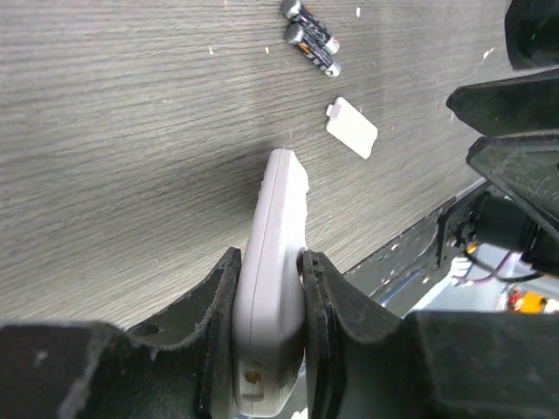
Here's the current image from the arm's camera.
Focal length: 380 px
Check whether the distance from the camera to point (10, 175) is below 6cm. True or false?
False
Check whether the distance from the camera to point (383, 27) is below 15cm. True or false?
False
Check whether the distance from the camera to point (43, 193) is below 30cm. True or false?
True
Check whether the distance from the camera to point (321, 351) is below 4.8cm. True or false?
False
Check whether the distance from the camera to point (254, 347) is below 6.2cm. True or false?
False
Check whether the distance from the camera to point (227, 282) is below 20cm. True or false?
True
